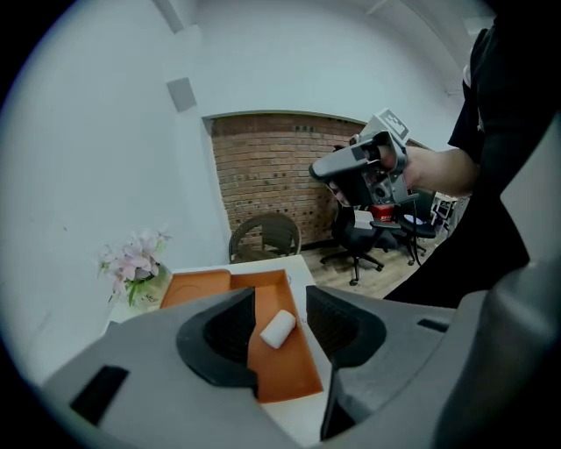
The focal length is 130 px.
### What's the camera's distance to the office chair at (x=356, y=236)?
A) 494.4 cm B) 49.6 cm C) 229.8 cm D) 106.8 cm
D

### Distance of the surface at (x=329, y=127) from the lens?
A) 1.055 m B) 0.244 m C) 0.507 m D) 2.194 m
A

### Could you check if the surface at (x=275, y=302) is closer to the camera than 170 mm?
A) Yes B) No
B

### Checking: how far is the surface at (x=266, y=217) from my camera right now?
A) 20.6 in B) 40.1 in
B

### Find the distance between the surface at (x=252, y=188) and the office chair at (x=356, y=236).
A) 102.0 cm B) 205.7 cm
A

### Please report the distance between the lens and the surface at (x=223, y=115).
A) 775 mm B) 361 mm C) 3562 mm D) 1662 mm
A

